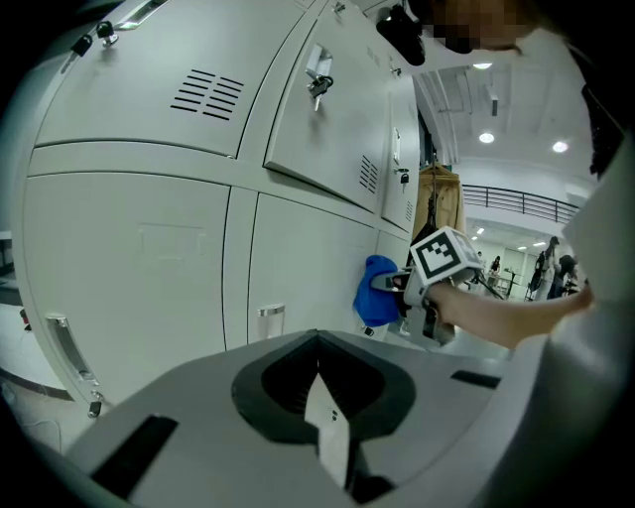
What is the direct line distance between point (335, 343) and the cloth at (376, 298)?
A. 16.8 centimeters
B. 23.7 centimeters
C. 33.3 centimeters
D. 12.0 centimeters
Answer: B.
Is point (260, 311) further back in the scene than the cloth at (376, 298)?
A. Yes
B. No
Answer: B.
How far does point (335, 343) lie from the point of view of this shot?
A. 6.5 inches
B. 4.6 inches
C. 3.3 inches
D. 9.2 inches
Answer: C.
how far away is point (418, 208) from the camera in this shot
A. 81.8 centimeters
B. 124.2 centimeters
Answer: B.
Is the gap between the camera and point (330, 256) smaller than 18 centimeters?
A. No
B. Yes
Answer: A.
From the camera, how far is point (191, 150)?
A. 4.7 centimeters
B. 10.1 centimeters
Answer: B.
